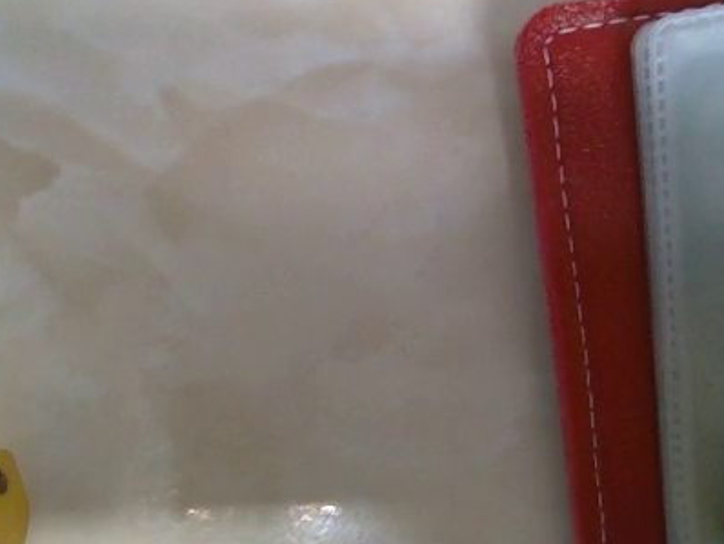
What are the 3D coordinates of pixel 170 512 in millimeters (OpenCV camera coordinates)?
(-27, 34, 103)

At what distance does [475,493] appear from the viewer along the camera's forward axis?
0.103m

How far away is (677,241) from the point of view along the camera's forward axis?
0.287 ft

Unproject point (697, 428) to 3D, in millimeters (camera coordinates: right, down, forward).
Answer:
(44, 20, 94)

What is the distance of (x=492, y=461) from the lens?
0.333 ft

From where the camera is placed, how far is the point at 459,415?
100mm

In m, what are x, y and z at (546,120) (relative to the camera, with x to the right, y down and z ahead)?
(0.023, -0.019, 0.087)

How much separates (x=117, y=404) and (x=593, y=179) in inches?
2.75

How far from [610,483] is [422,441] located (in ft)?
0.085

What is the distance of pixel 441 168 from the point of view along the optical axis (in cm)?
9.3

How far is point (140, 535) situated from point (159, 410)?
0.019m

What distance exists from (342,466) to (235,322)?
0.025m

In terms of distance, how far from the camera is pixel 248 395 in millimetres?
99

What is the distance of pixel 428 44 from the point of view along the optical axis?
9.0cm

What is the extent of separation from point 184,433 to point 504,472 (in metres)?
0.045

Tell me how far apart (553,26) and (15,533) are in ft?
0.311

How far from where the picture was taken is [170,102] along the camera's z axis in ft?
0.299

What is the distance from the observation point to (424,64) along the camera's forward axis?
0.297 ft
